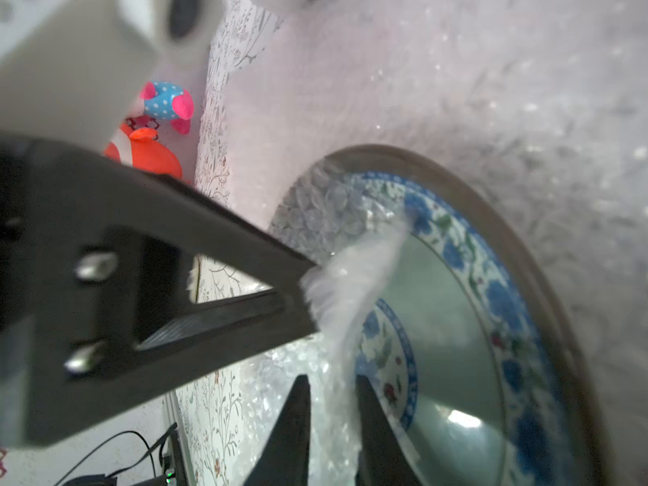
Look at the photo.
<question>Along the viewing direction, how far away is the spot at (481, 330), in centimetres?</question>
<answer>~7.4 cm</answer>
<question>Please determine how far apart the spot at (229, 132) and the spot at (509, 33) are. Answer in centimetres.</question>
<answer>~36.0 cm</answer>
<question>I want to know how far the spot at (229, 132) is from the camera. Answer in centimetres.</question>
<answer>~37.6 cm</answer>
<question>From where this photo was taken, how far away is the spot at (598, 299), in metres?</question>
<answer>~0.060 m</answer>
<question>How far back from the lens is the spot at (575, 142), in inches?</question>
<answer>~2.6 in</answer>
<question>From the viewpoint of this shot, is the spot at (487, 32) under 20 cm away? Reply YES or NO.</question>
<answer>YES</answer>
